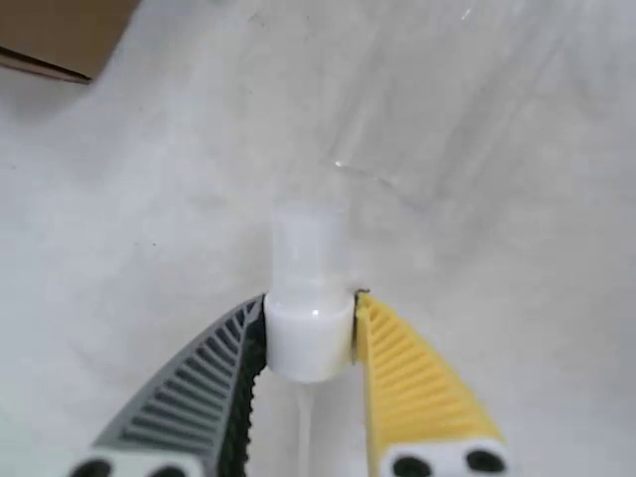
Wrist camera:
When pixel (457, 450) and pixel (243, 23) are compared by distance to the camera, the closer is pixel (457, 450).
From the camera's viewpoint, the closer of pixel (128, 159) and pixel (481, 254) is pixel (481, 254).
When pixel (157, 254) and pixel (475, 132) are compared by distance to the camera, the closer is pixel (475, 132).
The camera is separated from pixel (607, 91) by thirteen centimetres.
